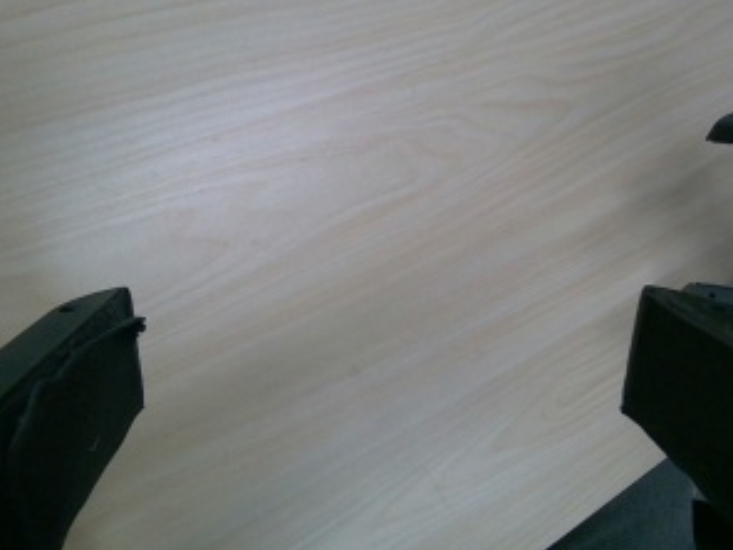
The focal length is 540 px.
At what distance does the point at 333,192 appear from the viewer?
287 mm

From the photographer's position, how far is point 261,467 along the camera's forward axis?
263mm

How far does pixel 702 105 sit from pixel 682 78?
2.6cm

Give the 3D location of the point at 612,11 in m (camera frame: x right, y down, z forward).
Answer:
(0.167, -0.180, 0.376)

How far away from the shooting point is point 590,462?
1.137 feet

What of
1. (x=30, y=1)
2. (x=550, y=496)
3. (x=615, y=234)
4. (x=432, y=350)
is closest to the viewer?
(x=30, y=1)

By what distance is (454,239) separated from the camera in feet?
1.035

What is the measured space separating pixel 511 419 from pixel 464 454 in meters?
0.037

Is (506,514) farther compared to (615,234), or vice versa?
(615,234)

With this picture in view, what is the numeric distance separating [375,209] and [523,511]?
0.199 m

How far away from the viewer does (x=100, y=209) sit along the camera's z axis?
0.239 metres

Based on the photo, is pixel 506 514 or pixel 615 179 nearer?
pixel 506 514

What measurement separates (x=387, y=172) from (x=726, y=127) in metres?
0.196

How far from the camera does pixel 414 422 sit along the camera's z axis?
0.298 metres

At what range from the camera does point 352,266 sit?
0.289m

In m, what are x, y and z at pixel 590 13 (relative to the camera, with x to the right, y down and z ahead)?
(0.149, -0.175, 0.368)

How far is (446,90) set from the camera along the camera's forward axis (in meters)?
0.319

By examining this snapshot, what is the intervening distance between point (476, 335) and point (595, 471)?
123 millimetres

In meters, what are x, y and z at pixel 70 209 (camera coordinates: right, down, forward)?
(-0.134, -0.030, 0.234)

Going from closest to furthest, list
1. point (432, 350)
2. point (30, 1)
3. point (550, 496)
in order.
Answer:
point (30, 1) < point (432, 350) < point (550, 496)

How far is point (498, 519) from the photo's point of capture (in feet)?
1.039

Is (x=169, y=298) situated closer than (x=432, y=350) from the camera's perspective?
Yes

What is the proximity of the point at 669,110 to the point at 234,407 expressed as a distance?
1.174 feet
